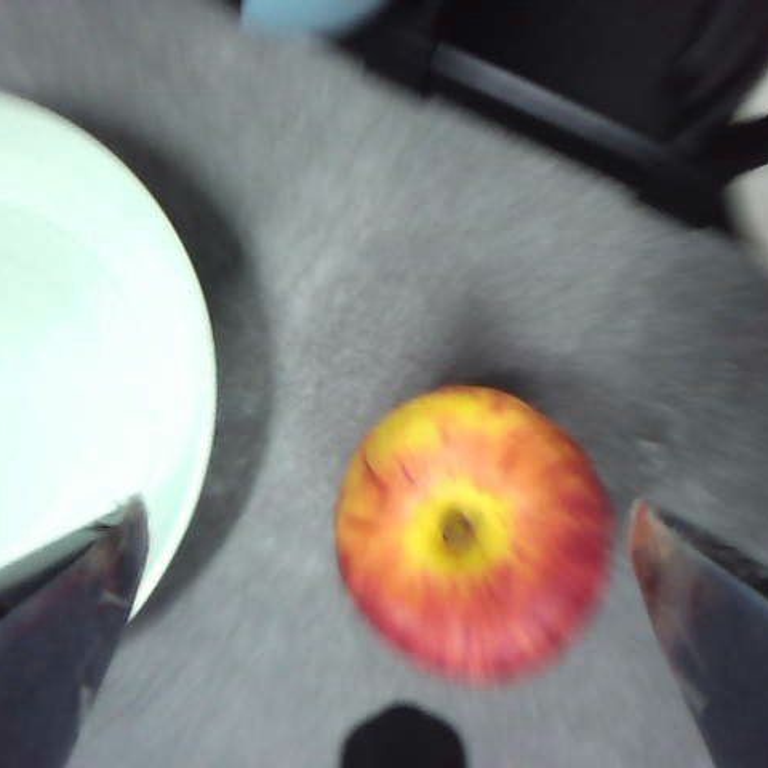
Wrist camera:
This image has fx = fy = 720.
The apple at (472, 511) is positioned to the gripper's right.
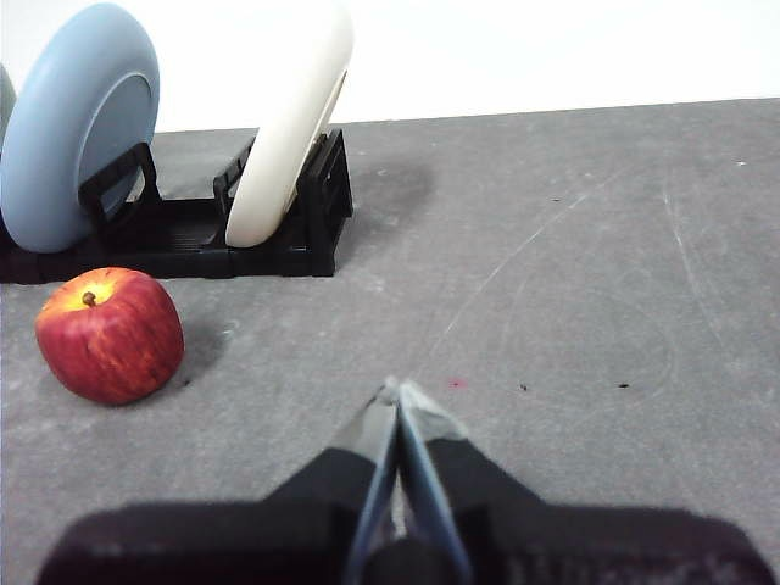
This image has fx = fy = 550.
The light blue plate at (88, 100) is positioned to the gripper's left.
